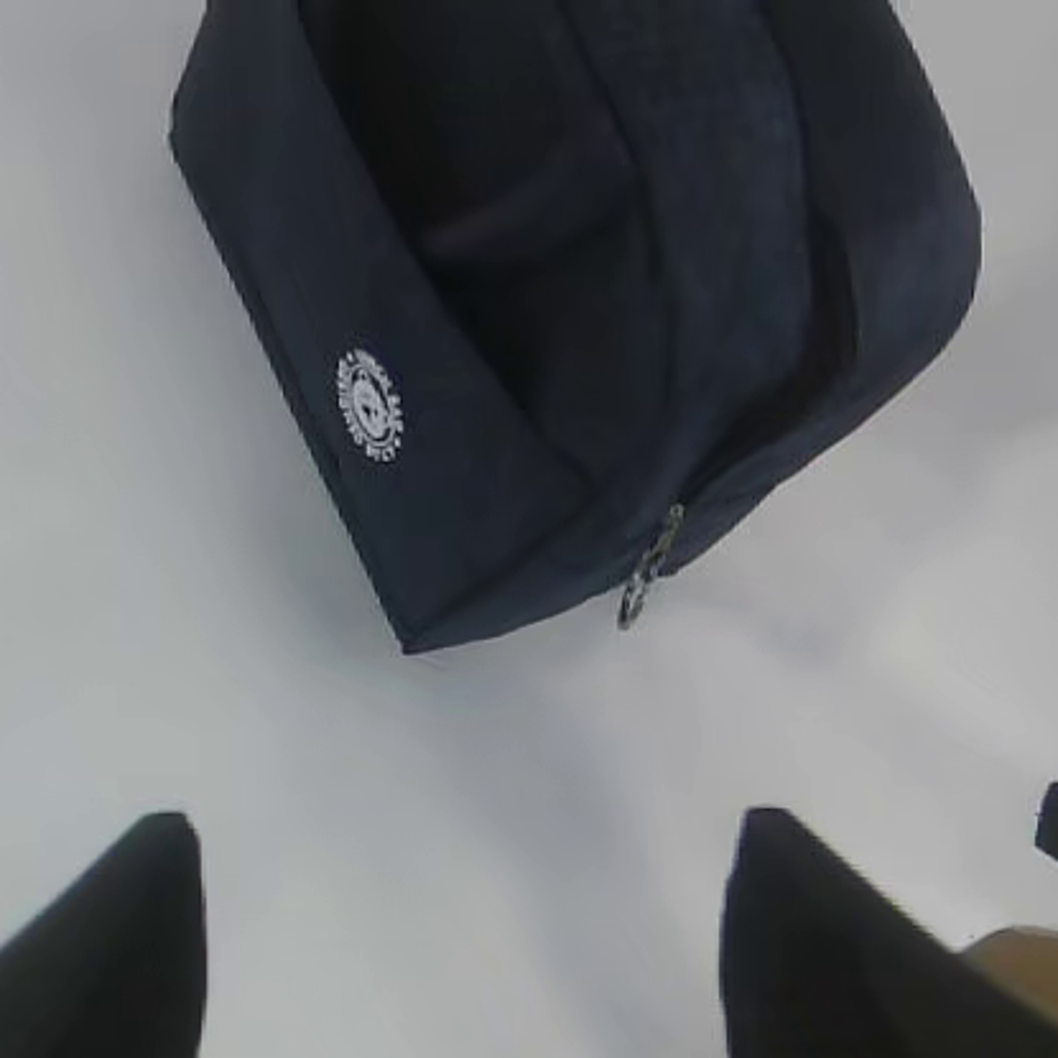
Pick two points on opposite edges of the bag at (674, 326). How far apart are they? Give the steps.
Actual size ≈ 21.6 cm
Edges: (258, 326), (954, 326)
Size in the image = 954 − 258 = 696 px
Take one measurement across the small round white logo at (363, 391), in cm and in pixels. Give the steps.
Actual size ≈ 3.3 cm
Edges: (344, 354), (395, 454)
Size in the image = √((395 − 344)² + (454 − 354)²) = 112 px
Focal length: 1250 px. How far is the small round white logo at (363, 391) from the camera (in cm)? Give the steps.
Distance from the camera = focal length × actual size ÷ size in the image = 1250 × 3.3 ÷ 112 = 36.8 cm
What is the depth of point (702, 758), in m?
0.445
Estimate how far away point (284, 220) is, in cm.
37.7
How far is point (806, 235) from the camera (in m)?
0.275
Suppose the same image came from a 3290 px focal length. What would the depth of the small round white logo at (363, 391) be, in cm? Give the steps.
Distance from the camera = focal length × actual size ÷ size in the image = 3290 × 3.3 ÷ 112 = 96.9 cm
